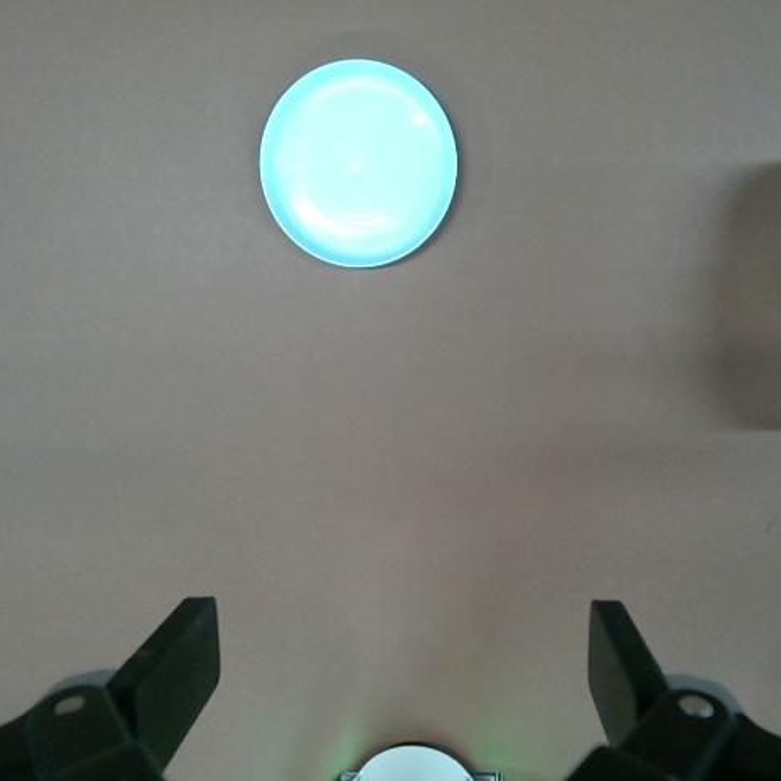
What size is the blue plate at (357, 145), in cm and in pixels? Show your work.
Real span ≈ 18.6 cm
Edge pixels: (358, 61), (358, 267)
Span in pixels = 267 - 61 = 206 px
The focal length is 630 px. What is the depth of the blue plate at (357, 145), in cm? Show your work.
Distance from the camera = focal length * real span / span in pixels = 630 * 18.6 / 206 = 56.9 cm
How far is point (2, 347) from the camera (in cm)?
65.1
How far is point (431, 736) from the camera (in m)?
0.715
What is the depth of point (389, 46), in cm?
58.2
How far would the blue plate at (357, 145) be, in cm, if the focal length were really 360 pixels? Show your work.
Distance from the camera = focal length * real span / span in pixels = 360 * 18.6 / 206 = 32.5 cm
